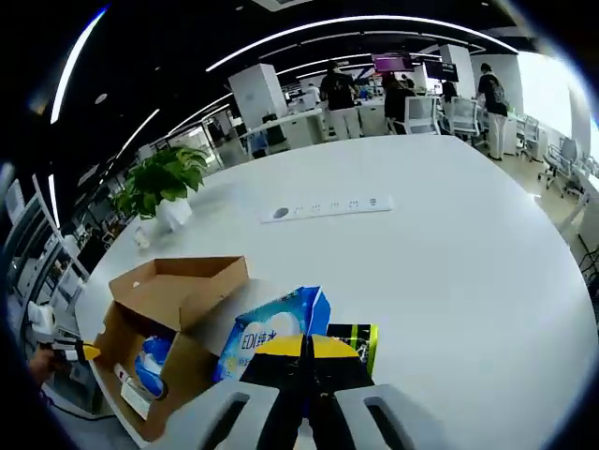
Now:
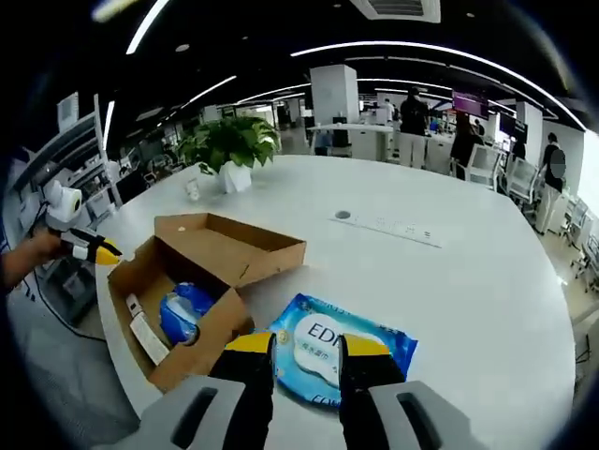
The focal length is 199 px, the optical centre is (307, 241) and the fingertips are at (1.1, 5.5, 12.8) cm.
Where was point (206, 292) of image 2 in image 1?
[168, 340]
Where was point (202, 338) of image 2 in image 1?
[171, 388]
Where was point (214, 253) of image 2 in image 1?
[165, 299]
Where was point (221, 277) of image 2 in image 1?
[168, 325]
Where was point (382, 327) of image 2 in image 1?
[342, 326]
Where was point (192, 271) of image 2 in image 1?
[151, 324]
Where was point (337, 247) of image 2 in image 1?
[280, 249]
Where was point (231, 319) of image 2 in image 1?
[191, 361]
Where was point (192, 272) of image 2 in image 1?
[151, 325]
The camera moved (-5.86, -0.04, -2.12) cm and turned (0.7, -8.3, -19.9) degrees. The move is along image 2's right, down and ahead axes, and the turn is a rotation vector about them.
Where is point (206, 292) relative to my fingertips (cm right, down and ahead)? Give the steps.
Same point in image 1: (168, 340)
Lens distortion: too large to triangulate
Depth ≈ 25.1 cm
Right of the camera ≈ -14.5 cm
Down from the camera ≈ 7.2 cm
From the fingertips = (right, down, depth) - fingertips = (-14.5, 7.2, 25.1) - (1.1, 5.5, 12.8) = (-15.6, 1.7, 12.3) cm
Between the fingers? no
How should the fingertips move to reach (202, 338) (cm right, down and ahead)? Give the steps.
Same point in image 1: (171, 388)
Lens distortion: too large to triangulate
Depth ≈ 17.3 cm
Right of the camera ≈ -11.3 cm
Down from the camera ≈ 10.4 cm
From the fingertips = (right, down, depth) - fingertips = (-11.3, 10.4, 17.3) - (1.1, 5.5, 12.8) = (-12.4, 4.9, 4.5) cm
Between the fingers? no
